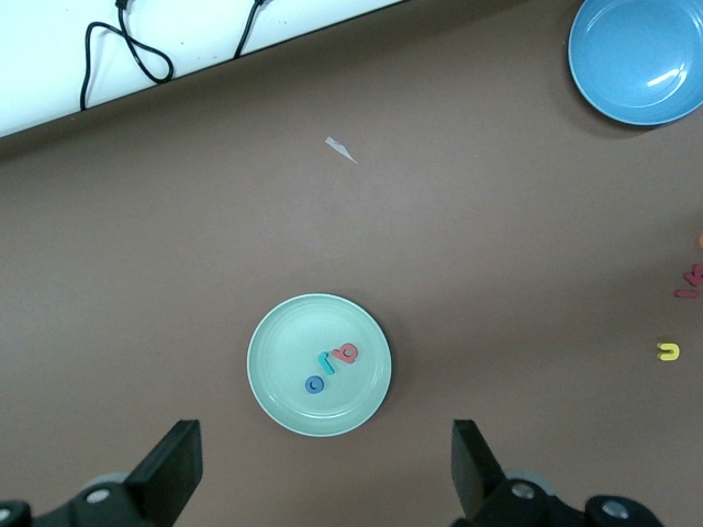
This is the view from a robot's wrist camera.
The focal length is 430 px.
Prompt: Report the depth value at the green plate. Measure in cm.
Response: around 59.5 cm

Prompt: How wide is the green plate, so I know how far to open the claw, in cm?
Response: around 19.6 cm

